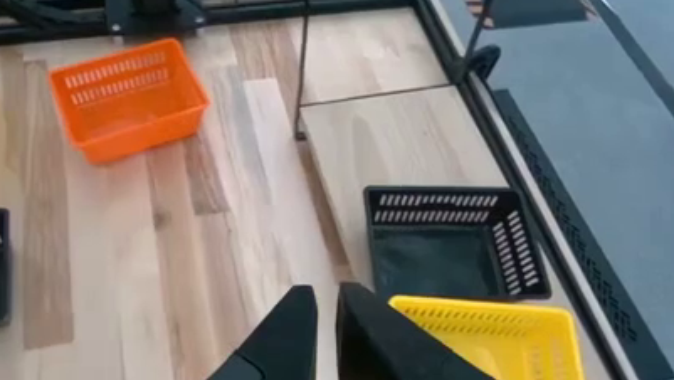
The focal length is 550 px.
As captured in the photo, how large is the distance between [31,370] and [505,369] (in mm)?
427

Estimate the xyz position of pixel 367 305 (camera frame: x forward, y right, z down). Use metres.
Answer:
(0.094, 0.005, 0.020)

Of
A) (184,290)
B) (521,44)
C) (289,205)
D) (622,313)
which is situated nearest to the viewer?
(184,290)

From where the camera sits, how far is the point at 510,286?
1.761ft

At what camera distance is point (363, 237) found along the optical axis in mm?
555

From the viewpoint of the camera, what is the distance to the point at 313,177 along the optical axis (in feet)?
2.074

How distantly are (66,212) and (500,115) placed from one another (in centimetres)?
53.2

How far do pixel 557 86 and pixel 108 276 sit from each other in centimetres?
191.4

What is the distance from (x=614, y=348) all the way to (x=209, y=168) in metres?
0.462

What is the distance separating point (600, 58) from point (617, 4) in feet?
1.250

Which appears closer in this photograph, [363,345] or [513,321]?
[363,345]

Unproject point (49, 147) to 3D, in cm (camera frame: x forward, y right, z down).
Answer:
(59.4, -33.1, -5.0)

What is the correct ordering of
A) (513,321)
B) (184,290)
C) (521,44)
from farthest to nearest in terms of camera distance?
(521,44) > (184,290) > (513,321)

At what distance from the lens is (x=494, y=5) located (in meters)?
2.275

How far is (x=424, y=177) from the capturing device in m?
0.605

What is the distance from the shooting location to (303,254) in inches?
22.70

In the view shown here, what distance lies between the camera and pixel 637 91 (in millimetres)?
2137

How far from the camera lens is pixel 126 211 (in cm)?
56.7

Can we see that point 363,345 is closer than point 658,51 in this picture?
Yes

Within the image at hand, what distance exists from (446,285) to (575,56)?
1921mm

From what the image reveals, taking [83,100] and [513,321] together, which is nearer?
[513,321]

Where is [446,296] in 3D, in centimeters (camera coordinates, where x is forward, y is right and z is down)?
(53.8, 10.5, 10.4)

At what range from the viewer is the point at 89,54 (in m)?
0.677
